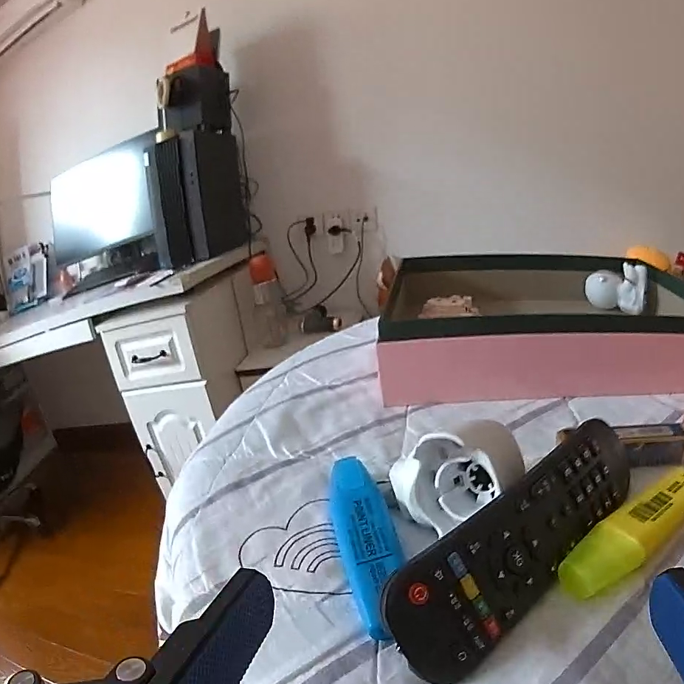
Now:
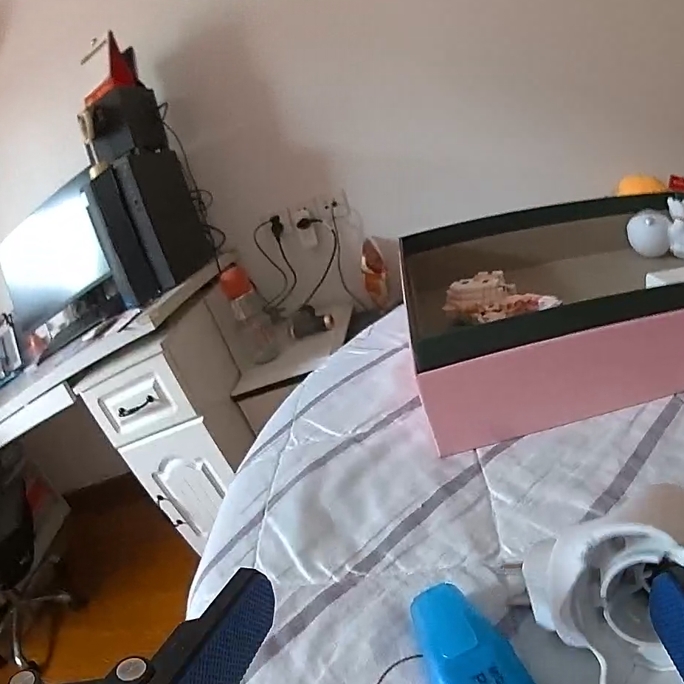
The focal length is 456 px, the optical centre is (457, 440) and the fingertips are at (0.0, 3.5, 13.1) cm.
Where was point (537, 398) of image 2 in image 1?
[459, 378]
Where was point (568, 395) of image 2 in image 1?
[482, 381]
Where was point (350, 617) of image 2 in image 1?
[293, 475]
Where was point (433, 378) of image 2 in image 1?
[387, 349]
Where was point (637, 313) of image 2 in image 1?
[549, 330]
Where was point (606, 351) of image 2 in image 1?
[517, 354]
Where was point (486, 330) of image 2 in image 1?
[432, 323]
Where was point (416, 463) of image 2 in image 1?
[365, 407]
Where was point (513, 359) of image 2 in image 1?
[447, 346]
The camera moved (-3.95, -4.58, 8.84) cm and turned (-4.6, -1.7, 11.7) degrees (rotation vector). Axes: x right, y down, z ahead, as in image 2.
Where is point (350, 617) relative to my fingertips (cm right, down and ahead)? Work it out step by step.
In image 1: (293, 475)
Lens distortion: noticeable, but triangulation still works here
Corrected for the turn = (293, 475) rotated by (4.6, 1.7, -11.7) degrees = (316, 469)
Disparity in y = 469 − 617 = -148 px
Pixels from centre = 469 − 440 = 29 px
Depth = (focal length × move down − pixels from centre × move ahead) ÷ disparity = (456 × (-4.58) − 29 × 8.84) ÷ (-148) = (-2088.48 − 256.36) ÷ (-148) = -2344.84 ÷ (-148) = 15.8 cm
Right of the camera ≈ -4.0 cm
Down from the camera ≈ 6.6 cm
Offset = (right, down, depth) − fingertips = (-4.0, 6.6, 15.8) − (0.0, 3.5, 13.1) = (-4.0, 3.1, 2.7) cm
Would the fingertips close on that exact spot? no
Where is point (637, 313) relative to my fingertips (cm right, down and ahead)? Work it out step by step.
In image 1: (549, 330)
Lens distortion: too large to triangulate
Estimated depth ≈ 18.6 cm
Right of the camera ≈ 8.0 cm
Down from the camera ≈ -5.6 cm
Offset = (right, down, depth) − fingertips = (8.0, -5.6, 18.6) − (0.0, 3.5, 13.1) = (8.0, -9.1, 5.5) cm
Would the fingertips close on that exact spot? no
